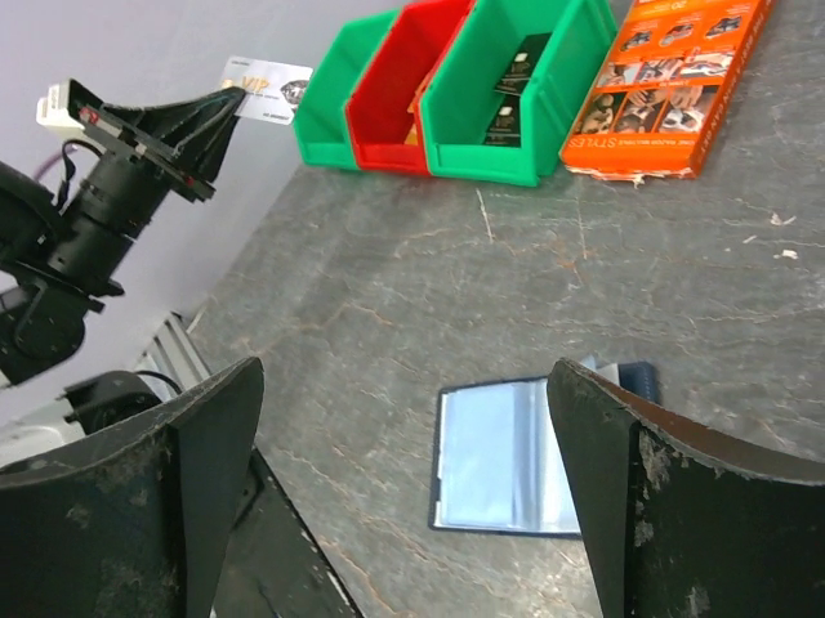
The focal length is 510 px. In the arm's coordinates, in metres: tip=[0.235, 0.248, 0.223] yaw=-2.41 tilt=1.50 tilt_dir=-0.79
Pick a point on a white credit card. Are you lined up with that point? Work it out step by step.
White credit card: pixel (273, 84)
Where the gripper would land if lowered vertically: (617, 503)
Offset right in the picture ~ -0.147 m
Offset up in the picture ~ 0.323 m
Picture right, in the arm's axes = (cos(yaw), sin(yaw)) = (cos(-2.41), sin(-2.41)) = (-0.744, -0.668)
Picture up, in the arm's axes = (-sin(yaw), cos(yaw)) = (0.668, -0.744)
Move = offset right * picture right + offset up * picture up = -0.147 * (-0.744, -0.668) + 0.323 * (0.668, -0.744) = (0.325, -0.142) m
New position = tip + move = (0.235, 0.248) + (0.325, -0.142) = (0.560, 0.106) m
Distance to move = sqrt(0.325**2 + (-0.142)**2) = 0.355 m
Lined up (within 0.02 m)? 0.355 >= 0.02, so no
